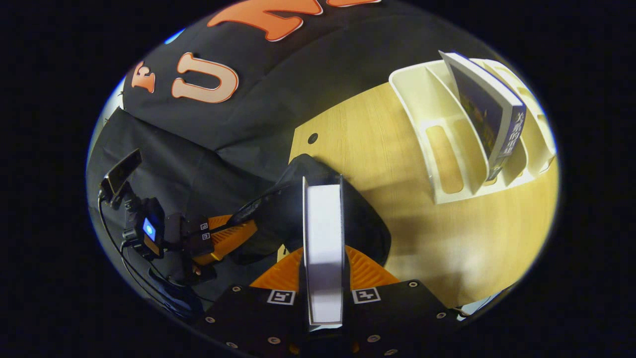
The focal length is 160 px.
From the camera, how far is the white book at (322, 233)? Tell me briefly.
Somewhere near 140 millimetres.
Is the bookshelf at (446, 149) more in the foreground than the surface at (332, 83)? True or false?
True
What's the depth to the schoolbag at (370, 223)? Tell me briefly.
About 321 millimetres.
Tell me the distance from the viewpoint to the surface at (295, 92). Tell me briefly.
492 millimetres.
